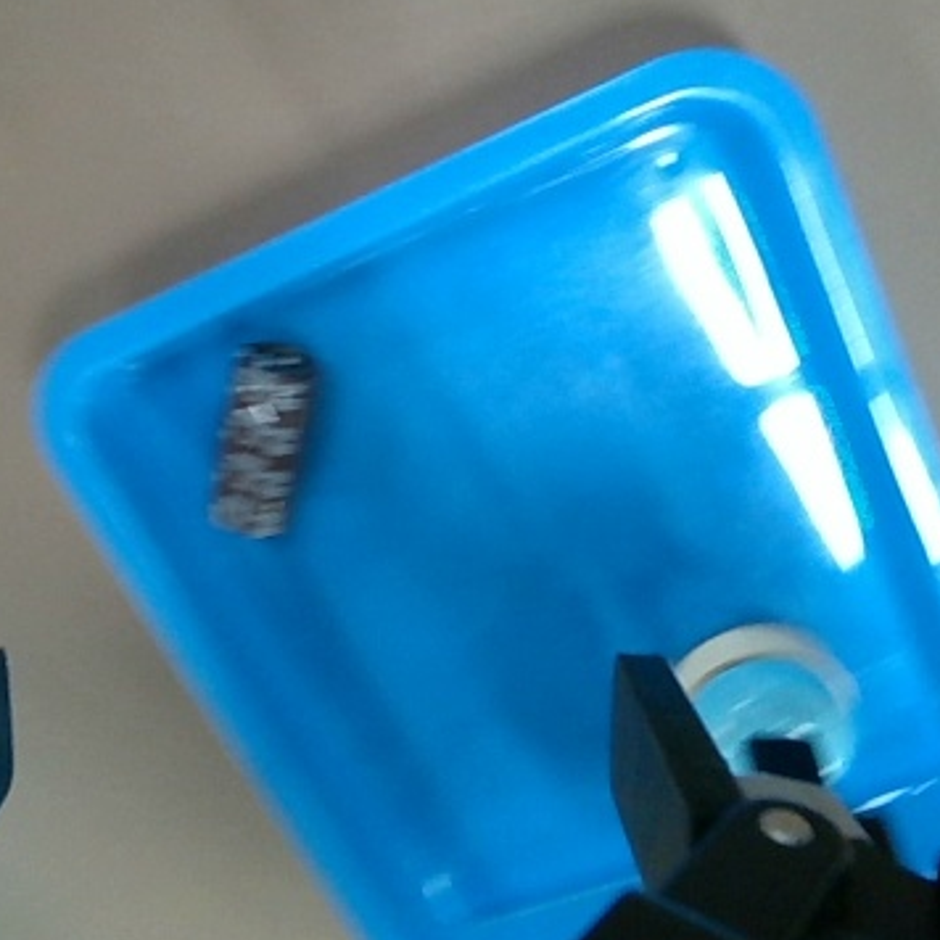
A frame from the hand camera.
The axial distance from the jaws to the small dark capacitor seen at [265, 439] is 17.3 cm.
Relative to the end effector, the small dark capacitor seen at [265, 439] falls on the left.
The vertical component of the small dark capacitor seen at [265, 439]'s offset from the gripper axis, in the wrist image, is 0.9 cm up.
